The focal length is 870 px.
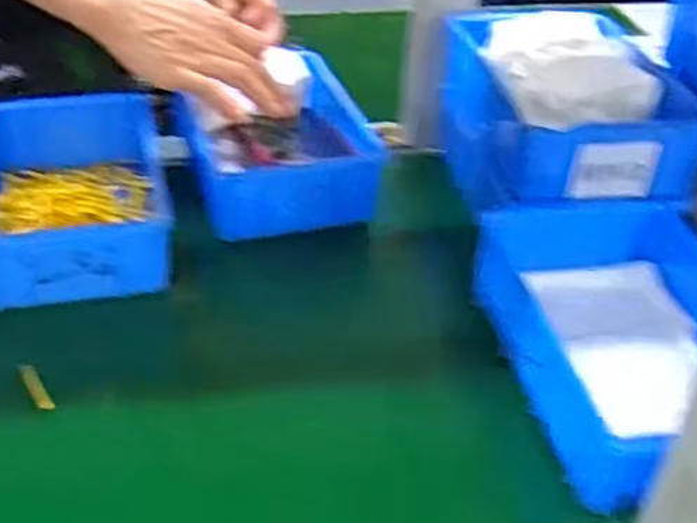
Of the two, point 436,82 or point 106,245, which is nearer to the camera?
point 106,245

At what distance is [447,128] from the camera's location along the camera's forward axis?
2.427 ft

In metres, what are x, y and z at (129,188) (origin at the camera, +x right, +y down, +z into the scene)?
(-0.179, -0.060, 0.694)

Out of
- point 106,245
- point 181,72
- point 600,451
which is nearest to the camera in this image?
point 600,451

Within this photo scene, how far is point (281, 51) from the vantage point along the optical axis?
779 millimetres

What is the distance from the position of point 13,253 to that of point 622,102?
434 millimetres

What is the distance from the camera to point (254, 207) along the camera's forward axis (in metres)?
0.65

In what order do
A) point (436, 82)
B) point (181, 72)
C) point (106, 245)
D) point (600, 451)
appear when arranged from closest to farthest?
point (600, 451)
point (106, 245)
point (181, 72)
point (436, 82)

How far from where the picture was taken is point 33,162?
2.245 ft

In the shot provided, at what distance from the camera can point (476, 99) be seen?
0.67 metres

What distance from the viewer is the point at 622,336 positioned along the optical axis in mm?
568

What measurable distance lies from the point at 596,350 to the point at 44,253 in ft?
1.18

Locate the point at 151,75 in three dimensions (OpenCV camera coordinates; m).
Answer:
(-0.151, -0.143, 0.650)

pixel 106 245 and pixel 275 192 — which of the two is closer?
pixel 106 245

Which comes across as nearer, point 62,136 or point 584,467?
point 584,467

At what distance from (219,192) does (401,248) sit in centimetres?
15.0

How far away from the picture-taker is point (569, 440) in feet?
1.56

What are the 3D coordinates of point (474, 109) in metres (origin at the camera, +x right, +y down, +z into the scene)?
(0.097, -0.118, 0.675)

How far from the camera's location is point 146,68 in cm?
65.1

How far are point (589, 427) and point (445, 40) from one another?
1.231 ft

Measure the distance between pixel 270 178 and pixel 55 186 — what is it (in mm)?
168

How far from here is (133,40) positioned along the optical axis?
652 mm

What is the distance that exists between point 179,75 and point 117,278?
0.563 ft
